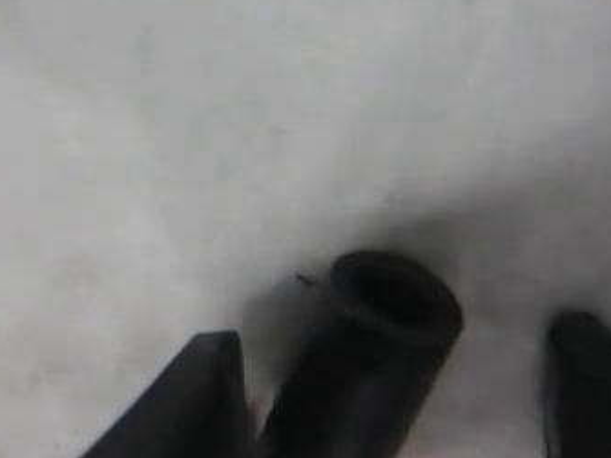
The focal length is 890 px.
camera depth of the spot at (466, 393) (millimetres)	132
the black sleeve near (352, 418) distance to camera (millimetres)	116
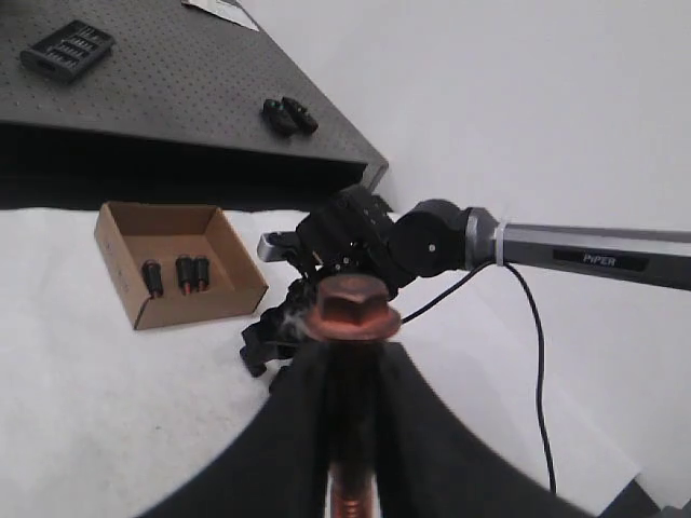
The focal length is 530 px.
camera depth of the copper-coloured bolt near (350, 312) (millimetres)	107
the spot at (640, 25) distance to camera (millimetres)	750
